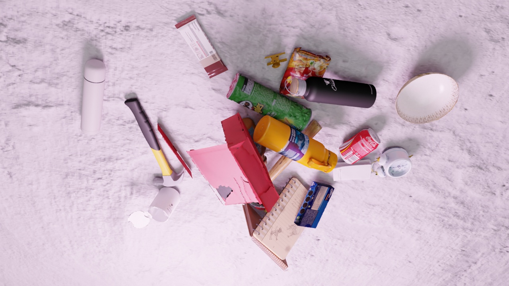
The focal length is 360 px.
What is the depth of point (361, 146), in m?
0.992
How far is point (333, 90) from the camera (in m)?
0.858
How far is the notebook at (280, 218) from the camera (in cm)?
115.3
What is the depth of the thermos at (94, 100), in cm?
98.0
